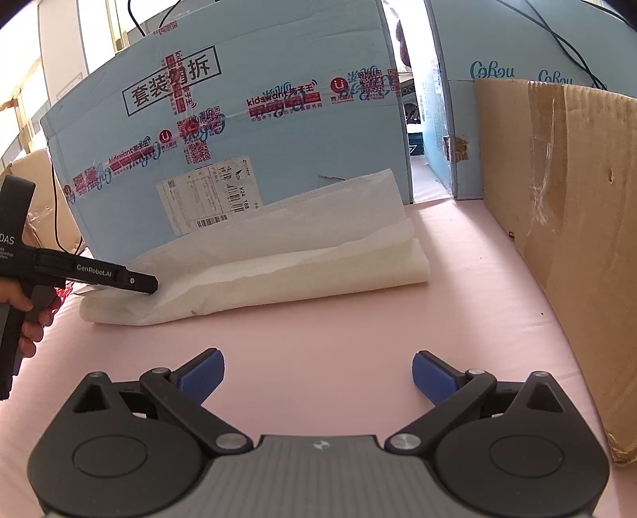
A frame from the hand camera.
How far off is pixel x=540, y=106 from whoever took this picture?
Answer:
It's roughly 11.7cm from the lens.
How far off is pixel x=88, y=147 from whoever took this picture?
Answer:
It's roughly 27.2cm from the lens.
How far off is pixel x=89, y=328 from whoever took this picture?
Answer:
It's roughly 25.9cm from the lens.
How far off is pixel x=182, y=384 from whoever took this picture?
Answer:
It's roughly 8.9cm from the lens.
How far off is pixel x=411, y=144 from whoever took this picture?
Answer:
It's roughly 45.4cm from the lens.
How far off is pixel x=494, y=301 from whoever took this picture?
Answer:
It's roughly 17.7cm from the lens.
